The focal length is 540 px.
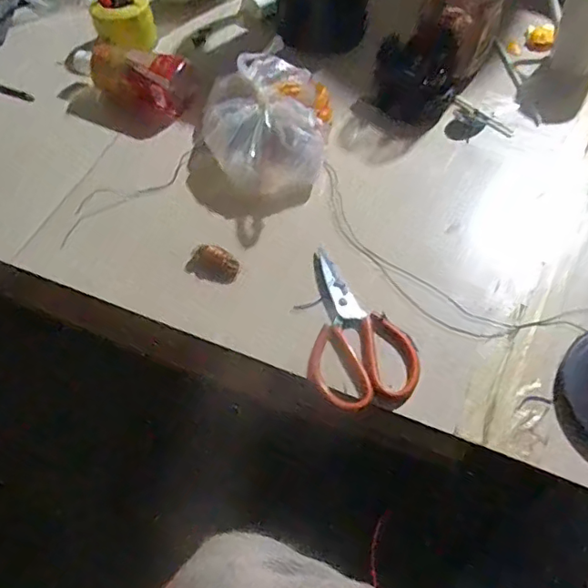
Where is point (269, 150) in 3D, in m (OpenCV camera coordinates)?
(-0.029, -0.172, 0.650)

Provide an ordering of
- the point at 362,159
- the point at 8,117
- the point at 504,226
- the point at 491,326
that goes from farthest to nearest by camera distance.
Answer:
the point at 8,117 > the point at 362,159 > the point at 504,226 > the point at 491,326

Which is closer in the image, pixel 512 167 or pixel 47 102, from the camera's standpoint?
pixel 512 167

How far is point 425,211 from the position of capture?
0.66 m

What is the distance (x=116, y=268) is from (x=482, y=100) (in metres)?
0.54

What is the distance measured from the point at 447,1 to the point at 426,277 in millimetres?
359

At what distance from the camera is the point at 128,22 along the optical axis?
31.63 inches

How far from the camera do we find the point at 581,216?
2.076 ft

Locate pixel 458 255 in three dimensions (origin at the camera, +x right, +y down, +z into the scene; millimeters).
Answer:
(188, -44, 620)

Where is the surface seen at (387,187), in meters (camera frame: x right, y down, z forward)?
(0.117, -0.134, 0.679)

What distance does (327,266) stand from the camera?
2.015ft

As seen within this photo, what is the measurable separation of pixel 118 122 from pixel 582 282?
0.63 m

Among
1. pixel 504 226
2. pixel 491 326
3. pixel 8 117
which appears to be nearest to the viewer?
pixel 491 326

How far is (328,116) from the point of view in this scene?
703mm

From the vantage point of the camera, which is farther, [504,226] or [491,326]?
[504,226]

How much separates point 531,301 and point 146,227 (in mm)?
453

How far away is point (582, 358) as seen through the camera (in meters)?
0.54

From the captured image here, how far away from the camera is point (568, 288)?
585 millimetres

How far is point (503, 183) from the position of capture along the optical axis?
0.67 meters

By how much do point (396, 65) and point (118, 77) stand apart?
38.4 centimetres

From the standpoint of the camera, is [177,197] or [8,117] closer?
[177,197]

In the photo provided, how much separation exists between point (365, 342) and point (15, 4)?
83.8 centimetres

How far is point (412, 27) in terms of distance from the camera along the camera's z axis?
71.2 cm
